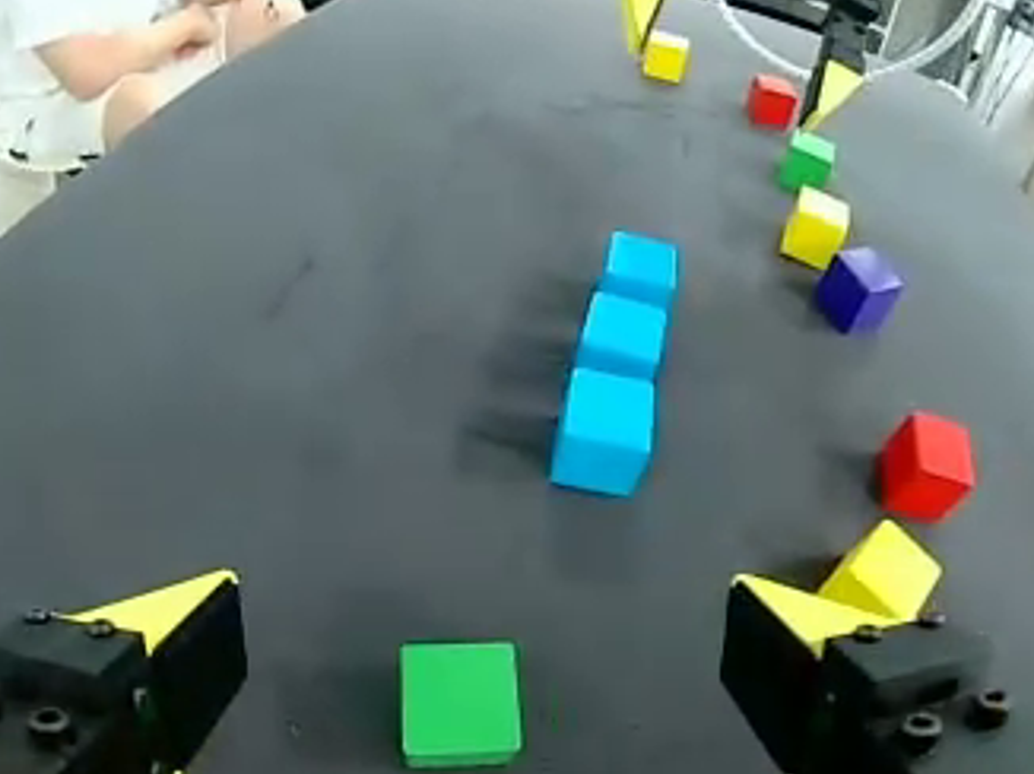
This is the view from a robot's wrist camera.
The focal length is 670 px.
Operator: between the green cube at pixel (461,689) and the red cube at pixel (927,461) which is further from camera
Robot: the red cube
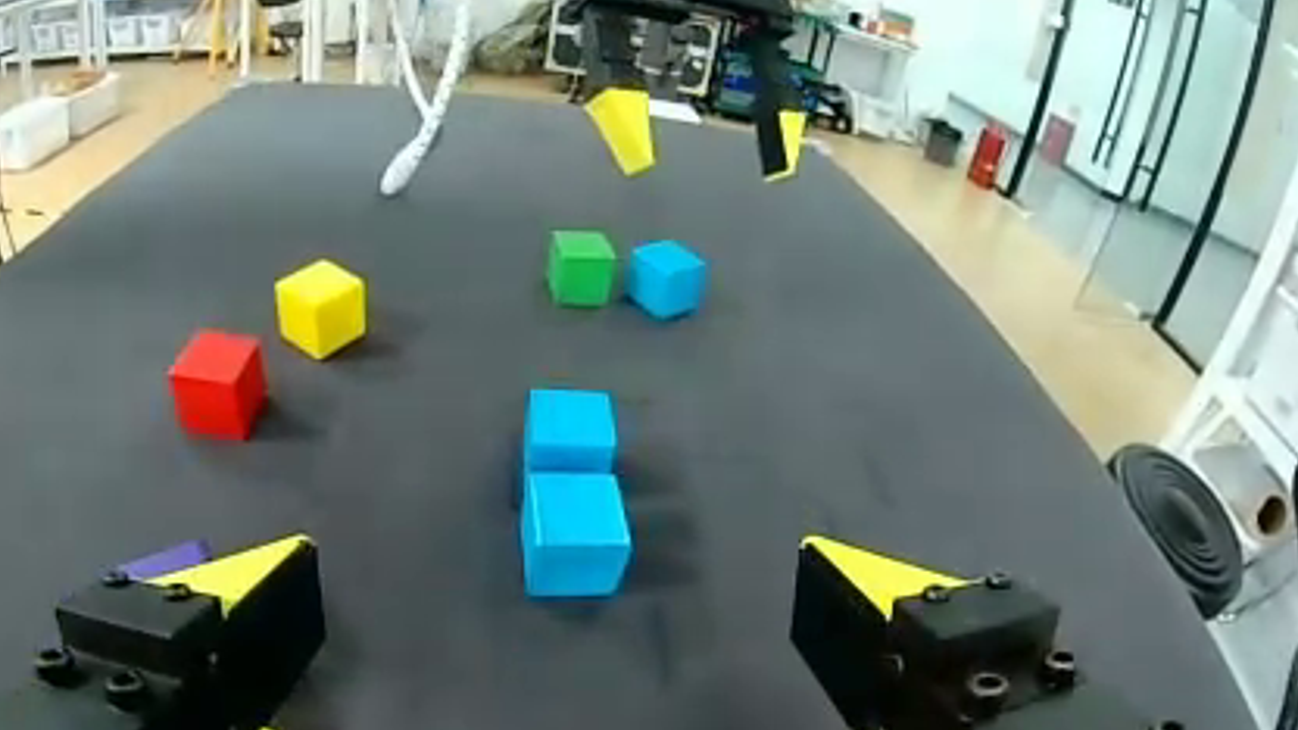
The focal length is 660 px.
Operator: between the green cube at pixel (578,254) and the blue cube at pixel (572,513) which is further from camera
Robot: the green cube
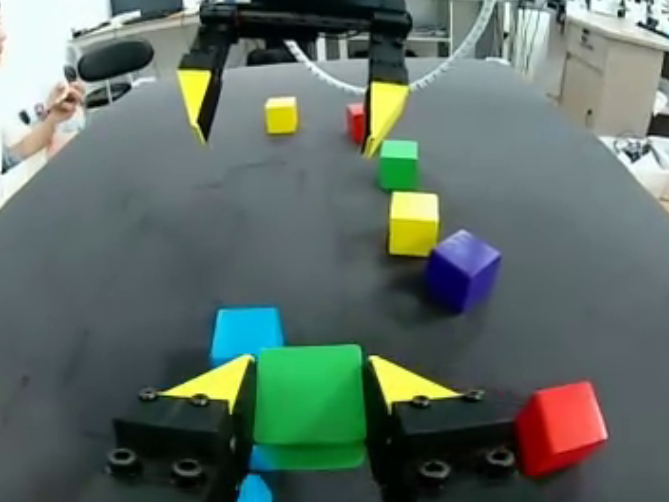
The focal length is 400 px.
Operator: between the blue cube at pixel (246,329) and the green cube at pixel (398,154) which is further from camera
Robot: the green cube
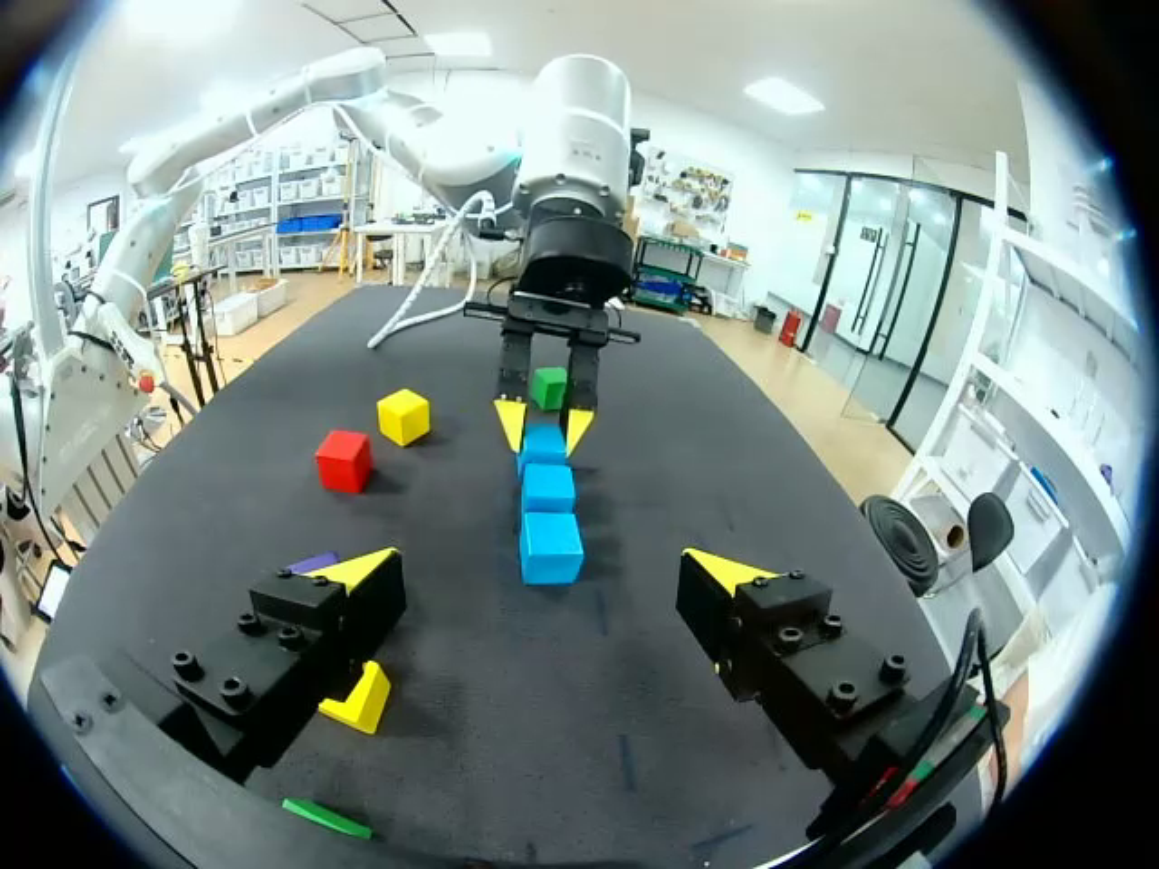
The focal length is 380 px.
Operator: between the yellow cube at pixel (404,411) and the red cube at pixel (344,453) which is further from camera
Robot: the yellow cube
